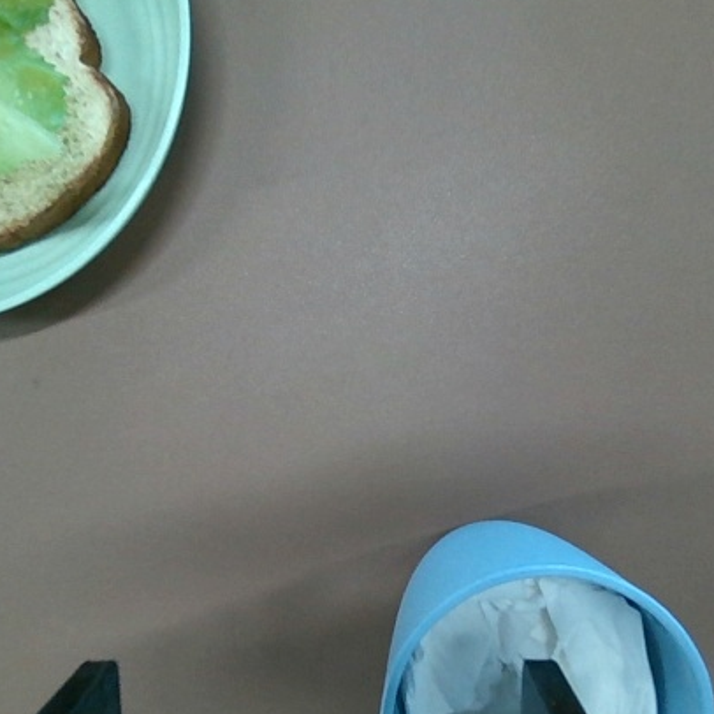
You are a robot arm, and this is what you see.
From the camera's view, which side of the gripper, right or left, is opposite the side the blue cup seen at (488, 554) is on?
Left.
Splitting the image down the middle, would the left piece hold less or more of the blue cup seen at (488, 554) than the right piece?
Less.
